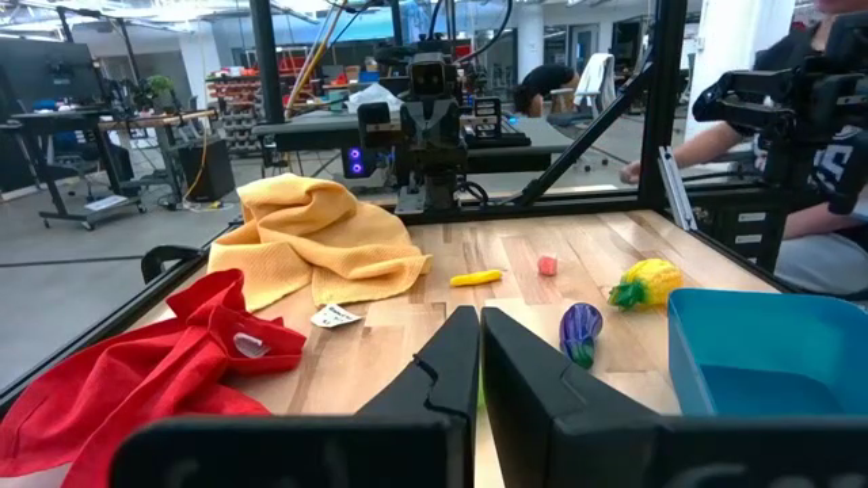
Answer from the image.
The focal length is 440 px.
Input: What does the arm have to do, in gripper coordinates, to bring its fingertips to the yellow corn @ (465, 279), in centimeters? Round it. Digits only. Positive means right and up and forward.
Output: (2, -17, 40)
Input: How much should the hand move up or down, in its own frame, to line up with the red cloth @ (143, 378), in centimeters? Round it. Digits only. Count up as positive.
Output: -16
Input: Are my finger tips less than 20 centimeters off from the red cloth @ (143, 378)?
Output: no
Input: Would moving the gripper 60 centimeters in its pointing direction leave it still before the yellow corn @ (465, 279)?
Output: no
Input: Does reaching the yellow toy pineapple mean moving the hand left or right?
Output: right
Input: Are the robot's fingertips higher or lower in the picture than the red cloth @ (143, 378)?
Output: higher
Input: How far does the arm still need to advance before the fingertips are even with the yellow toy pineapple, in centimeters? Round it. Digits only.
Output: 32
